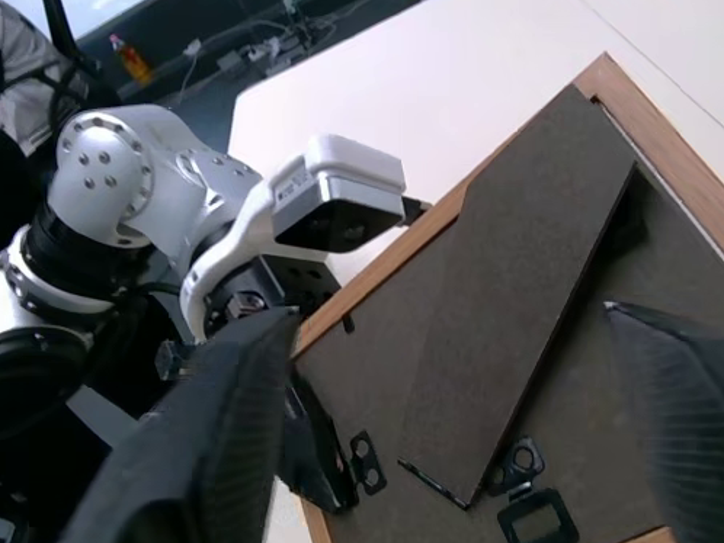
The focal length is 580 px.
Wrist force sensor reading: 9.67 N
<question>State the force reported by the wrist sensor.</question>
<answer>The wrist sensor reports a force of 9.67 N.</answer>
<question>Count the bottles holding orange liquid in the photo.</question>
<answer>One bottle</answer>
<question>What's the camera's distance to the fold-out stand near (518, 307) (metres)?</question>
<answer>0.160 m.</answer>
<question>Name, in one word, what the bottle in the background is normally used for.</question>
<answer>Drinking</answer>
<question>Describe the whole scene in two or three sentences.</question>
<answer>The back of a wooden-edged frame with a dark brown board and a fold-out flap lies on a white table. A white and black robot arm reaches in from the left beside it, and dark, blurry gripper fingers show at the bottom and right edges. In the background, a bottle of orange liquid and some cables are on the floor.</answer>
